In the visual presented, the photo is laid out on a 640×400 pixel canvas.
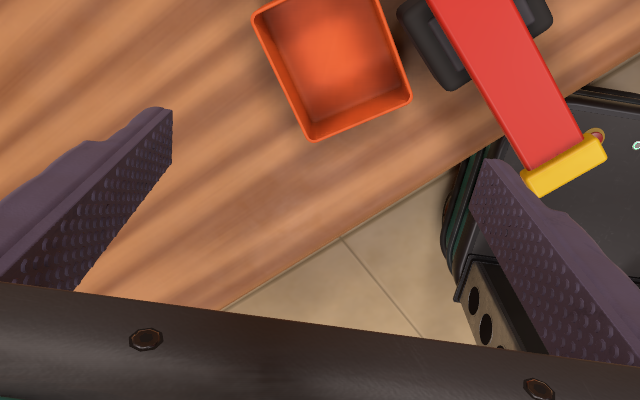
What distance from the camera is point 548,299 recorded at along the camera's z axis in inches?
5.53

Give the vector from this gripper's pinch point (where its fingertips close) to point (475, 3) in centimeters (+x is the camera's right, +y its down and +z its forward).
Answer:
(11.3, -13.0, 15.9)

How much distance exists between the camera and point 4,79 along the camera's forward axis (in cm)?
47.2

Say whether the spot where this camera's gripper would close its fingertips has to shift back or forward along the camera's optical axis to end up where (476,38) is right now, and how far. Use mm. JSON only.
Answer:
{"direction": "forward", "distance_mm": 170}

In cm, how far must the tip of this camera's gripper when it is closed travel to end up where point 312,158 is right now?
29.7

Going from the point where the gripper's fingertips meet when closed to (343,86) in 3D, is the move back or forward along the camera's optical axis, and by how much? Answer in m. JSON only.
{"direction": "forward", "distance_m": 0.260}

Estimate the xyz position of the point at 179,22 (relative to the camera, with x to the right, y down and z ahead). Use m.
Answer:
(-0.127, -0.161, 0.447)

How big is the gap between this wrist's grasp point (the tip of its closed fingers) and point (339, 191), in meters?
0.312

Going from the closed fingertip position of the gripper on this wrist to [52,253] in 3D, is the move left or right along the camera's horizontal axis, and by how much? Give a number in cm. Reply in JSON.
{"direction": "left", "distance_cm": 6.5}

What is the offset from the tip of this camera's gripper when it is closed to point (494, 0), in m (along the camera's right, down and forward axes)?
(0.127, -0.131, 0.158)

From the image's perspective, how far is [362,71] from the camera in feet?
1.511

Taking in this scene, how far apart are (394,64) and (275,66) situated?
0.381 feet

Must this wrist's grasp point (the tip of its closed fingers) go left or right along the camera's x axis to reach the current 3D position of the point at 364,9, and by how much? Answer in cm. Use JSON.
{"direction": "right", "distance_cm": 3.7}

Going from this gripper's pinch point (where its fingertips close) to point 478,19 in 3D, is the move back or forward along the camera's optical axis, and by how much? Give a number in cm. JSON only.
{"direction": "forward", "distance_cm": 16.4}

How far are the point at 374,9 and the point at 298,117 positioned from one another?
0.385 ft

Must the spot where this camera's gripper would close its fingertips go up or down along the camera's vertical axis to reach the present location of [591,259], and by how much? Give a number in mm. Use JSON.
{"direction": "down", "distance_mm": 33}

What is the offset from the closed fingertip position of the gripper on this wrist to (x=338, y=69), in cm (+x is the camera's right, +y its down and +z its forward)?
(1.5, -10.5, 25.3)

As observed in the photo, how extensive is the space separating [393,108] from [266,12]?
0.143 metres

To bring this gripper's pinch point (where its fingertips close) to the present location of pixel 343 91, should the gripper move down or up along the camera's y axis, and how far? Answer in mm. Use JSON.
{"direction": "up", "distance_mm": 87}

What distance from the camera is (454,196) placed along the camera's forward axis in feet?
4.231
